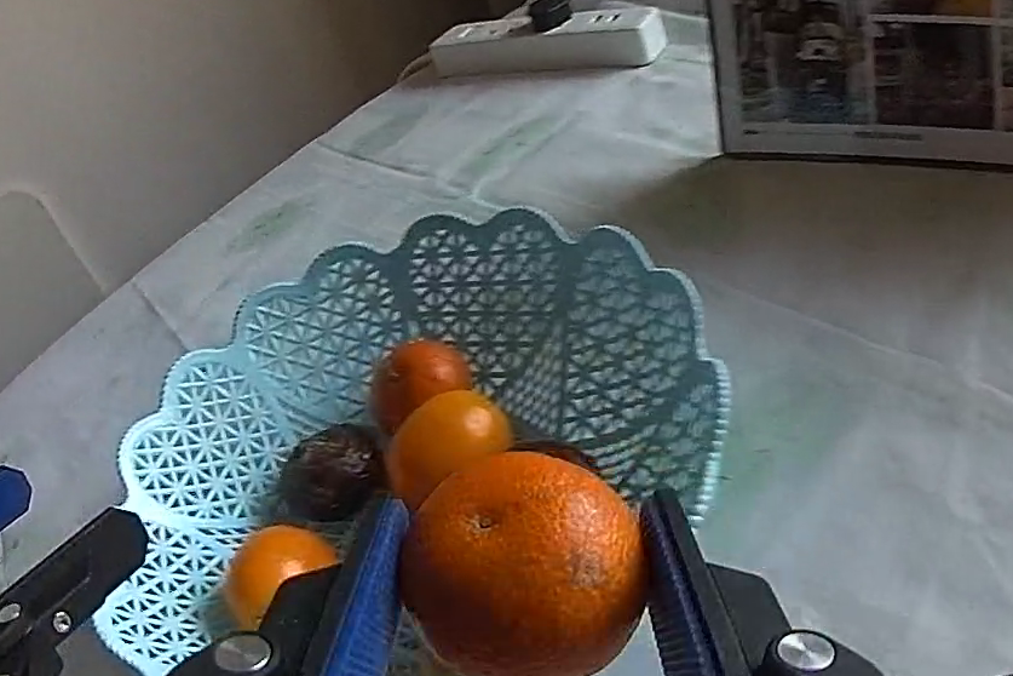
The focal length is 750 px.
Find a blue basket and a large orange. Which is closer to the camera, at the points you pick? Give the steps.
Blue basket: pixel (587, 338), depth: about 27.1 cm
Large orange: pixel (519, 557), depth: about 10.1 cm
Comparison: 10.1 < 27.1
Answer: large orange
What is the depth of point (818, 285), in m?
0.290
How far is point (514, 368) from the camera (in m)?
0.290
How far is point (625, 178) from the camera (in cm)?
38.9
